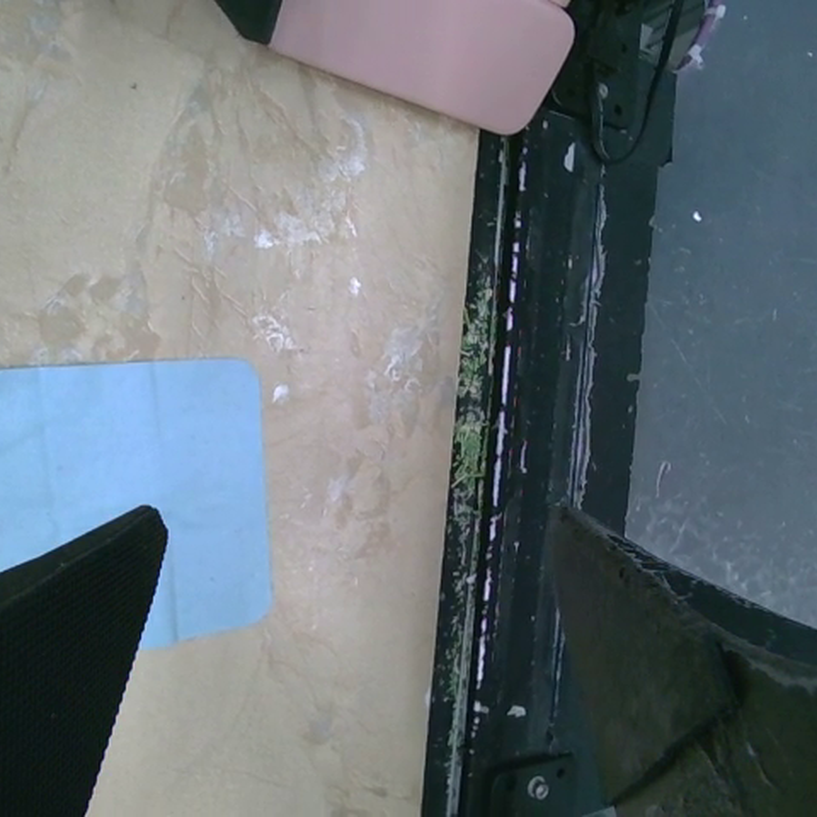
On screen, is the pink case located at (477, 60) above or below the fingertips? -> In the camera image, the pink case located at (477, 60) is above the fingertips.
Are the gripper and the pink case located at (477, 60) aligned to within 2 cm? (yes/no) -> No
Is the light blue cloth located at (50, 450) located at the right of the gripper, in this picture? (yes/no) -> No
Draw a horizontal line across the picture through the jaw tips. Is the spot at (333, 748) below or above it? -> In the picture, the spot at (333, 748) is below the jaw tips.
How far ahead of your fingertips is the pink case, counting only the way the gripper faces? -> The along-axis distance from the fingertips to the pink case works out to 28.1 cm.
